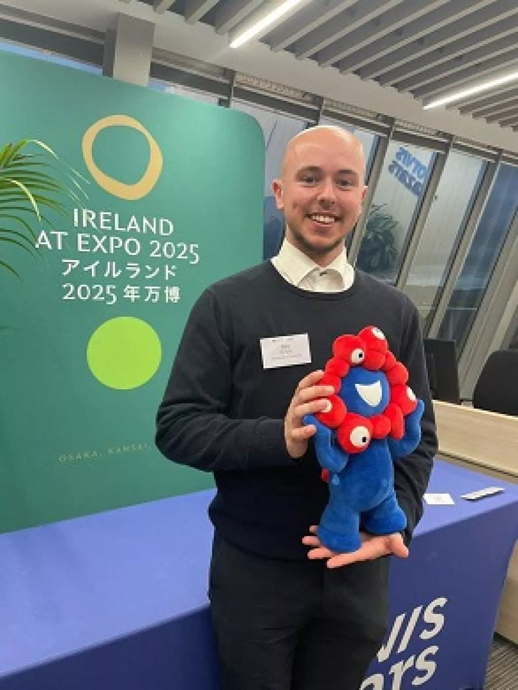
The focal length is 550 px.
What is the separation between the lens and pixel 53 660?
1.08m

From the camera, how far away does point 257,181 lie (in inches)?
97.7

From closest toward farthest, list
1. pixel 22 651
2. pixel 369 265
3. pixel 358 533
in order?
pixel 358 533 < pixel 22 651 < pixel 369 265

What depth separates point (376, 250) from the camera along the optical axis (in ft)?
22.8

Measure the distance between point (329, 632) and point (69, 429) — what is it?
1.32 meters

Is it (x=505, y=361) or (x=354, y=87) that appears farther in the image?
(x=354, y=87)

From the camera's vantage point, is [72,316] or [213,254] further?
[213,254]

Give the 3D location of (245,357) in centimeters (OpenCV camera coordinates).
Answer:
(-2, 2, 103)

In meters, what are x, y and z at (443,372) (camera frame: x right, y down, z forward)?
(1.01, 0.15, 3.00)

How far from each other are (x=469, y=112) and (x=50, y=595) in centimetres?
614

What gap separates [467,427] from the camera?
106 inches

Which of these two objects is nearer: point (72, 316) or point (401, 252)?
point (72, 316)

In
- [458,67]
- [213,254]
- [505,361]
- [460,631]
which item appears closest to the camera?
[460,631]

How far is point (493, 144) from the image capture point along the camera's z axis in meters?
6.66

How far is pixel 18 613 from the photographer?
1.25 metres

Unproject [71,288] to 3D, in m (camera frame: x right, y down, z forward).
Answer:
(-0.68, -0.21, 2.01)

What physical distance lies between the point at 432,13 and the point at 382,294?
12.2ft

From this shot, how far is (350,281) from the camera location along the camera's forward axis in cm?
112

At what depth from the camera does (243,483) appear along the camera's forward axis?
1.05 metres

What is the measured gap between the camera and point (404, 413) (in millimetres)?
916

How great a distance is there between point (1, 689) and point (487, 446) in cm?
224

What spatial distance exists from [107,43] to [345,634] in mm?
4242

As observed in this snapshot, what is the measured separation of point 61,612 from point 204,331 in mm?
763
